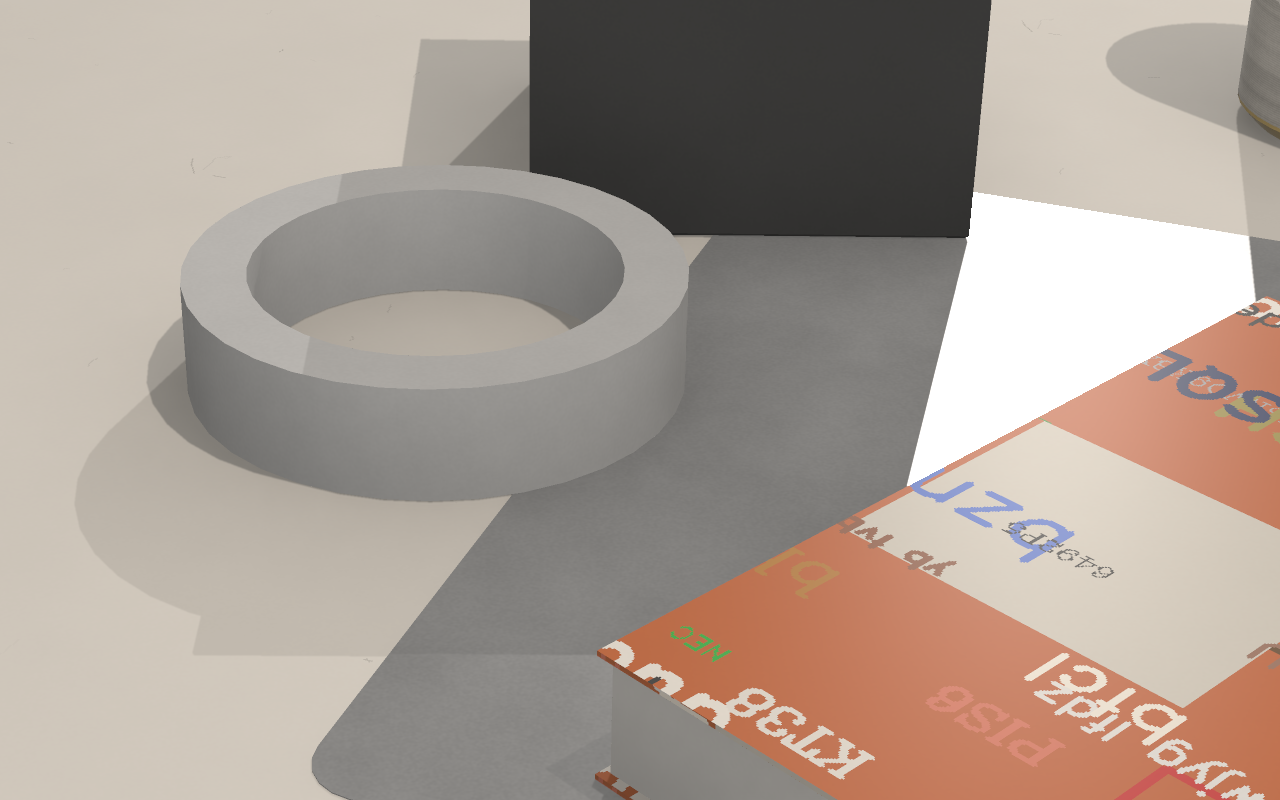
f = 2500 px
i need the depth for the spot at pixel column 1076, row 693
A) 615 mm B) 379 mm C) 999 mm
=> B
what depth is the spot at pixel column 210, row 94 at
A) 644 mm B) 458 mm
=> A
What's the z-distance of the spot at pixel column 971, row 782 from the camera?
A) 359 mm B) 745 mm C) 3210 mm D) 1547 mm
=> A
How much distance separates the camera from the spot at pixel column 1019, row 657?
A) 387 mm B) 184 mm
=> A
Range to the spot at pixel column 402, row 254?
A) 543 mm B) 371 mm
=> A
What's the z-distance of the spot at pixel column 1074, row 717 from the camera?
A) 150 mm B) 237 mm C) 374 mm
=> C
